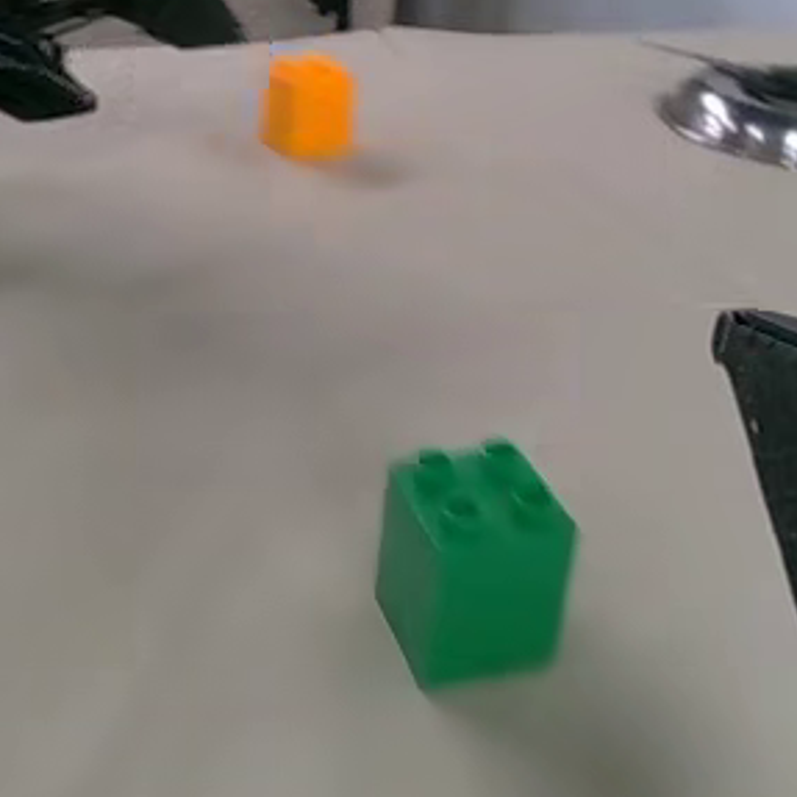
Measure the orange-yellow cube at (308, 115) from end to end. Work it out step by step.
Physical size ~ 4.8 cm
Endpoints: (308, 56), (308, 159)
Apparent size = 159 - 56 = 103 px
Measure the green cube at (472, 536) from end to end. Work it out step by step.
Physical size ~ 4.8 cm
Endpoints: (462, 454), (491, 675)
Apparent size = sqrt((491 - 462)**2 + (675 - 454)**2) = 223 px
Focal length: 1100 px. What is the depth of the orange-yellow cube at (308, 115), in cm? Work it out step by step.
Distance from the camera = focal length * physical size / apparent size = 1100 * 4.8 / 103 = 51.3 cm
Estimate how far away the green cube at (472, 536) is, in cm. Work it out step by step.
Distance from the camera = focal length * physical size / apparent size = 1100 * 4.8 / 223 = 23.7 cm
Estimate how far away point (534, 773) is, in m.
0.215
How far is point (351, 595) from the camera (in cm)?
25.8
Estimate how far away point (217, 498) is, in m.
0.286
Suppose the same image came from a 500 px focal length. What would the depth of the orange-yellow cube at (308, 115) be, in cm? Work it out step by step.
Distance from the camera = focal length * physical size / apparent size = 500 * 4.8 / 103 = 23.3 cm
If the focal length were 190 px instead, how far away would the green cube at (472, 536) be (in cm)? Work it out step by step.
Distance from the camera = focal length * physical size / apparent size = 190 * 4.8 / 223 = 4.1 cm
